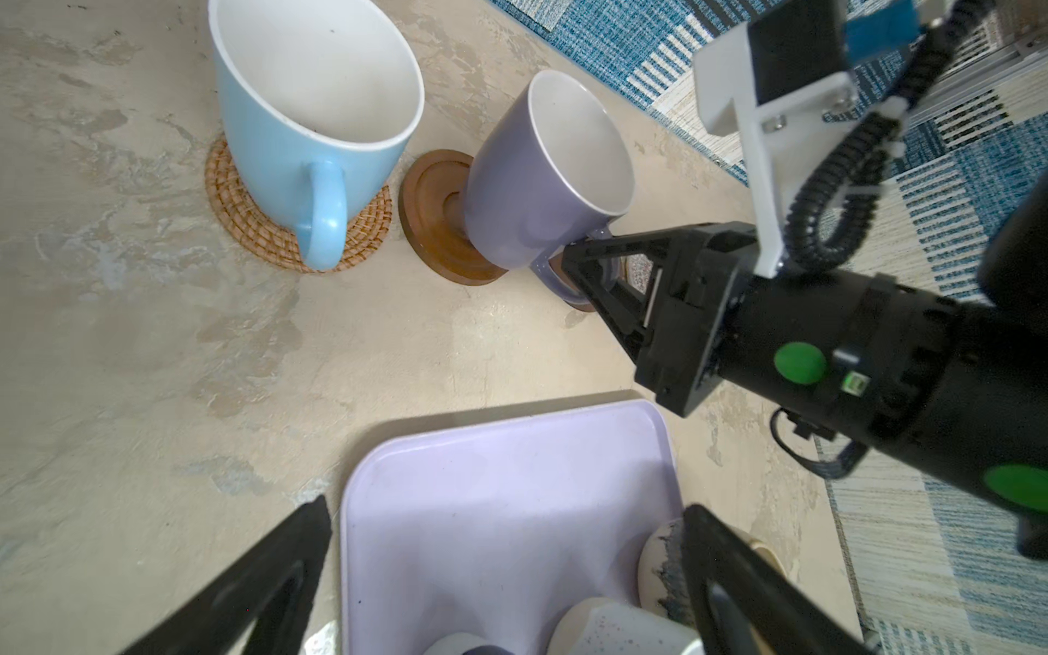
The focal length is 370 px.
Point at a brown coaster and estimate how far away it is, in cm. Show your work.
Location: (437, 227)
Edge pixels: (425, 153), (464, 285)
Span in the image = sqrt((464 - 425)^2 + (285 - 153)^2) = 138 px
Actual span: about 10.3 cm
Depth = focal length * actual span / span in the image = 370 * 10.3 / 138 = 27.6 cm
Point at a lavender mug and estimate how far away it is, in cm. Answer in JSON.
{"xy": [539, 182], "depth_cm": 19.0}
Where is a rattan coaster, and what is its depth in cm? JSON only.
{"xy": [250, 227], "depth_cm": 21.5}
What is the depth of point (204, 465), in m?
0.18
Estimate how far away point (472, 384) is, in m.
0.28
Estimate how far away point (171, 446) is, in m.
0.18
